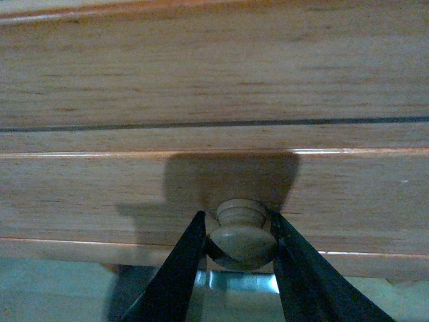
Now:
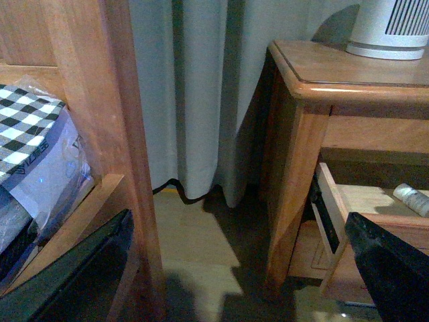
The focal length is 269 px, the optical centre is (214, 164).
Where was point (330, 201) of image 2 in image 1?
out of view
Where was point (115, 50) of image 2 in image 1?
out of view
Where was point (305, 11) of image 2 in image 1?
out of view
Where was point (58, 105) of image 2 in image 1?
out of view
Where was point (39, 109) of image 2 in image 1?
out of view
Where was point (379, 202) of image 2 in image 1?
out of view
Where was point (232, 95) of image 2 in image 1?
out of view
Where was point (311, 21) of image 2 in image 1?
out of view
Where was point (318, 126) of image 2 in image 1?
out of view
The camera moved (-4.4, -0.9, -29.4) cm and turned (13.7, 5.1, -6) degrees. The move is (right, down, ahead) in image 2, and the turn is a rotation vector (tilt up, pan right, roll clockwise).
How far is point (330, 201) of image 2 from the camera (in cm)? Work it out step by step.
Same point in image 1: out of view, so can't triangulate
Estimated depth ≈ 34.2 cm
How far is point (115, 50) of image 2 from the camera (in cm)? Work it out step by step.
Same point in image 1: out of view, so can't triangulate
Estimated depth ≈ 26.8 cm
